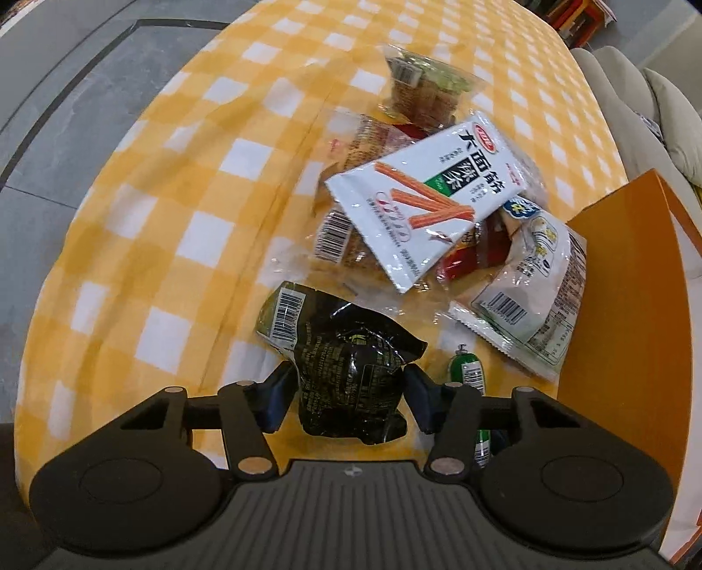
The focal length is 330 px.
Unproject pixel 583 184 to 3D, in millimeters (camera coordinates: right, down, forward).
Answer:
(264, -126, 290)

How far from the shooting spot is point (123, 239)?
0.15 meters

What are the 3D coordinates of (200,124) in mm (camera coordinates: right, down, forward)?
(-101, -114, 182)

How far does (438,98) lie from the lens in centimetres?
17.5

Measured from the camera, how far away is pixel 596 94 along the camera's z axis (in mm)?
598

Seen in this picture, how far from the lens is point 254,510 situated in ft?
0.16

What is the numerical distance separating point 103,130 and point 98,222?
0.71 meters

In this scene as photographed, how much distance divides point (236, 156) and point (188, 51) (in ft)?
2.97

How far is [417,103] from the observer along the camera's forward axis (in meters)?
0.19

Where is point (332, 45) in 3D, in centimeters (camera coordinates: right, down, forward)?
(-1.9, -23.2, 24.2)

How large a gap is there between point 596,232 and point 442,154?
0.15 metres

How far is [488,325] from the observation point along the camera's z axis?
187mm

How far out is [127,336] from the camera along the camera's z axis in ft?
0.47

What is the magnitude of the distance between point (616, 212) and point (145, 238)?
32.2 centimetres

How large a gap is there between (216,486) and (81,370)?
0.459 feet

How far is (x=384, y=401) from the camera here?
5.20 inches

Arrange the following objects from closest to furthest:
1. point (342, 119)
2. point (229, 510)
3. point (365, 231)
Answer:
1. point (229, 510)
2. point (365, 231)
3. point (342, 119)

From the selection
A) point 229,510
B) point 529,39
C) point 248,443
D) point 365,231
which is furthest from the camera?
point 529,39

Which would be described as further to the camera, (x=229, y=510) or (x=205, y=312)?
(x=205, y=312)

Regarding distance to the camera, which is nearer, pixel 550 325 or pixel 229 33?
pixel 550 325

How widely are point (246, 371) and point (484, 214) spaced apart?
0.495 ft

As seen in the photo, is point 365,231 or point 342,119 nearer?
point 365,231

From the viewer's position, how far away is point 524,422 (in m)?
0.07
